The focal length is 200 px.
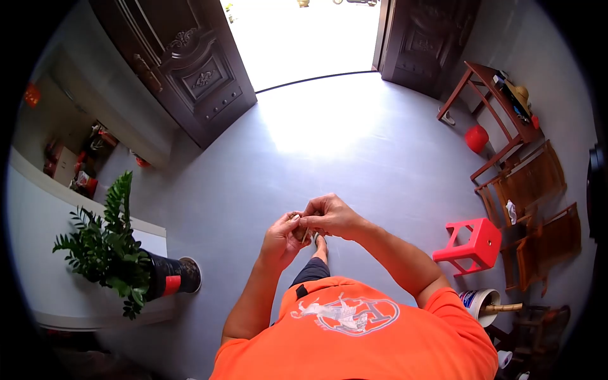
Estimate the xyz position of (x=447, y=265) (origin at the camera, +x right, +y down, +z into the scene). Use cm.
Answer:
(115.9, 58.9, 120.8)

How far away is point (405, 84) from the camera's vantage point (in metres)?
1.875

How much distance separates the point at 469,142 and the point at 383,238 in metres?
2.134

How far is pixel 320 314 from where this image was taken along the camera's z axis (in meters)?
0.297

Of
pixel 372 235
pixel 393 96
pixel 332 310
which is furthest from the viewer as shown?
pixel 393 96

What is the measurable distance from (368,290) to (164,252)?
183.7 centimetres

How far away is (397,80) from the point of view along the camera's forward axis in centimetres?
186.6

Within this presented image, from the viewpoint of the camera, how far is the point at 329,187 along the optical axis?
1.616 meters

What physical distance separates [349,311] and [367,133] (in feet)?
5.165

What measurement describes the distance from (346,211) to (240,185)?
1444 mm

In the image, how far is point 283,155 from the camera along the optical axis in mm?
1872

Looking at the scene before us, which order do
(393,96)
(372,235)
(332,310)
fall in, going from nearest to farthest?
(332,310) < (372,235) < (393,96)

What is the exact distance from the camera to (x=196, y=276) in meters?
1.309

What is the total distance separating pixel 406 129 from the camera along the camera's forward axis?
5.165 ft

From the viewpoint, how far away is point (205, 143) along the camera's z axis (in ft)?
6.020

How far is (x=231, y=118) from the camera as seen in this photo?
5.906ft

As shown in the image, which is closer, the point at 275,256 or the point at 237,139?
the point at 275,256

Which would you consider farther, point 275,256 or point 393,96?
point 393,96

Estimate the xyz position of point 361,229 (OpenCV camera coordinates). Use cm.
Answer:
(10.8, 7.1, 36.5)

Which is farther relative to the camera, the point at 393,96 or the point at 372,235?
the point at 393,96

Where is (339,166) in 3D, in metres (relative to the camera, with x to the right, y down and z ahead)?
(0.284, -0.236, 1.661)

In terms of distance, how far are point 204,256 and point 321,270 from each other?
112.9cm

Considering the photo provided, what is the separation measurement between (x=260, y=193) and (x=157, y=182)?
4.049 feet
